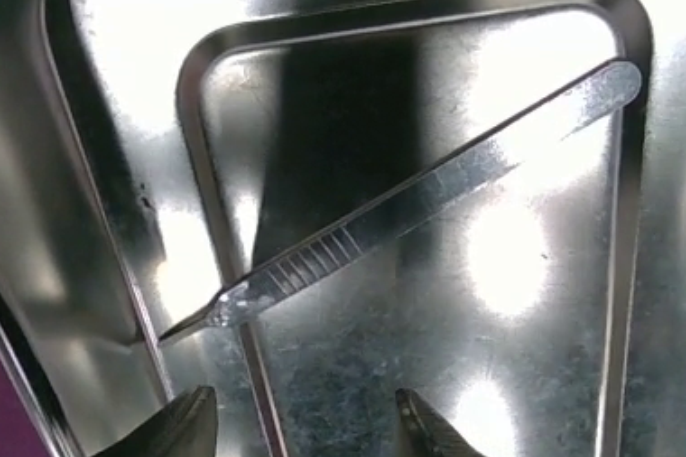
Prompt: How far is it, along the gripper's heading, from the fingertips to the thin metal instrument at (603, 91)?
a: 1.7 inches
b: 3.3 inches
Response: a

Prompt: How much left-right adjustment before the fingers are lined up with the thin metal instrument at (603, 91)?
a: 2.4 inches to the left
b: 2.4 inches to the right
Response: b

